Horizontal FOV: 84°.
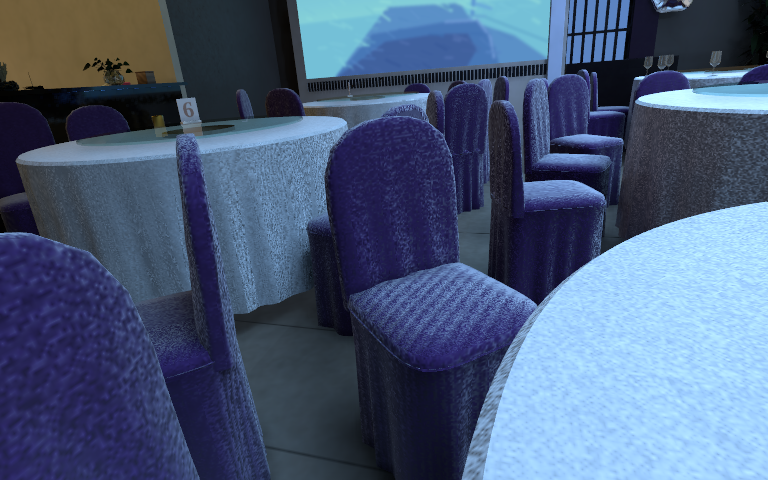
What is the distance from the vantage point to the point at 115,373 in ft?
1.547

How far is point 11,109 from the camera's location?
2.559 metres

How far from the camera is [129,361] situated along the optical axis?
0.493m

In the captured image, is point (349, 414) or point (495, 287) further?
point (349, 414)

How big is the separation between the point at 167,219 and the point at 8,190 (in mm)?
1854

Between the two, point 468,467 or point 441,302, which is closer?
point 468,467

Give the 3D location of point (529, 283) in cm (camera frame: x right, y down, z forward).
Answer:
(61.5, 18.4, 181.7)

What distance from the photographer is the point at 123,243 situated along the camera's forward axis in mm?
1562

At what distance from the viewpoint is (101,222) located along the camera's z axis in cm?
153.6

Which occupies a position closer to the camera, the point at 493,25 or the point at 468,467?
the point at 468,467

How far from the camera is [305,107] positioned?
3.751 m

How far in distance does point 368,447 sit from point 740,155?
1552 mm

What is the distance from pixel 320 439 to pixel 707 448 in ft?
3.850

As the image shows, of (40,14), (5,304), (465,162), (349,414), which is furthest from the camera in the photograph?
(40,14)

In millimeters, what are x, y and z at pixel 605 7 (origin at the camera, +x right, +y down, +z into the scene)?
(2502, -2627, 4859)

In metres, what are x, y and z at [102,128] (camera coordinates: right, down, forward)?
(-1.824, -0.722, 2.786)

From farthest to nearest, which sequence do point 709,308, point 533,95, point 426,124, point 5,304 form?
point 533,95 → point 426,124 → point 5,304 → point 709,308

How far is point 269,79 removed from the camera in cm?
600.7

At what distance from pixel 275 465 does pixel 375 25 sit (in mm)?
5471

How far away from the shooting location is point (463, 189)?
10.076ft

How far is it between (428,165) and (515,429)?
926mm

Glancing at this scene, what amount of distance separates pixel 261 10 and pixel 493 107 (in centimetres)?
517.3

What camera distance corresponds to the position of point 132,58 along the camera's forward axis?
14.565ft
